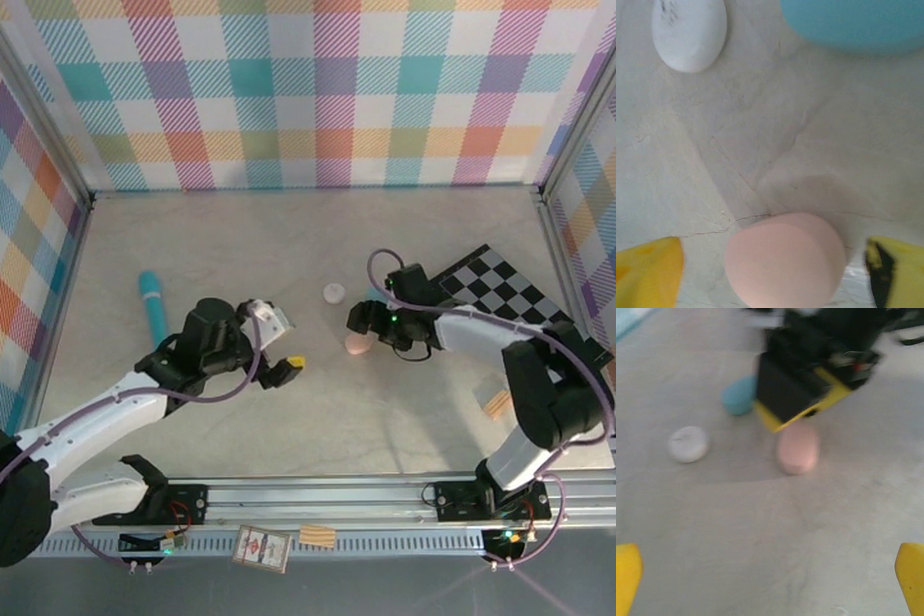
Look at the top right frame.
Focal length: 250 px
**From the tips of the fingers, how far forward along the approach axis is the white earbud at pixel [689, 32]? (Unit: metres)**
0.073 m

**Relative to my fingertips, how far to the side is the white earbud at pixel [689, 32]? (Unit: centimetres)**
4.3 cm to the left

